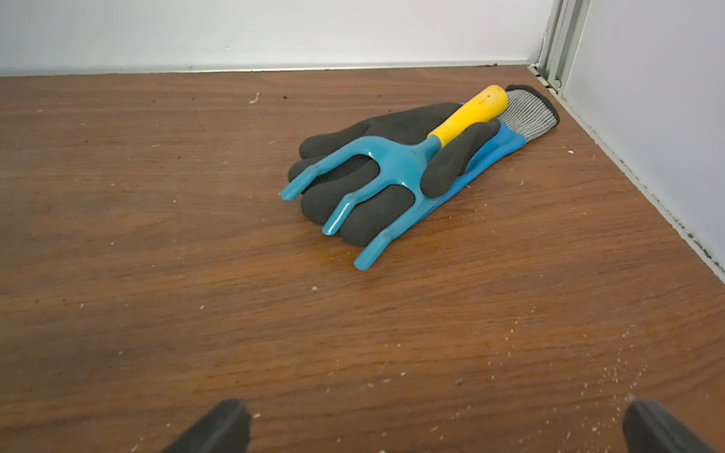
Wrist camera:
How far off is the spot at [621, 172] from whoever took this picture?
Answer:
approximately 0.332 m
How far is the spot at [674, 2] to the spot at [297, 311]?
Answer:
approximately 0.371 m
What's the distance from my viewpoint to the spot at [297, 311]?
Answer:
approximately 0.235 m
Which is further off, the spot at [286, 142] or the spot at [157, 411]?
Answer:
the spot at [286, 142]
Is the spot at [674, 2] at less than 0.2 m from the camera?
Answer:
no
